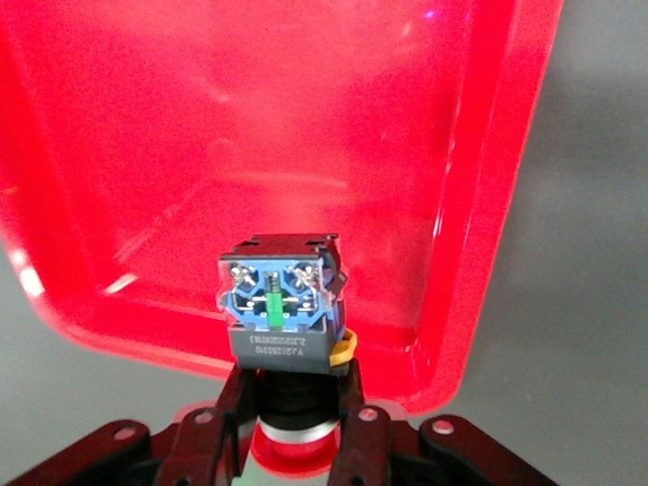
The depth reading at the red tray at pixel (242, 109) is 207 mm.
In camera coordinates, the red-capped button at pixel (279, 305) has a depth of 138 mm.
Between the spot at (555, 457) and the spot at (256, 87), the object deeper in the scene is the spot at (555, 457).
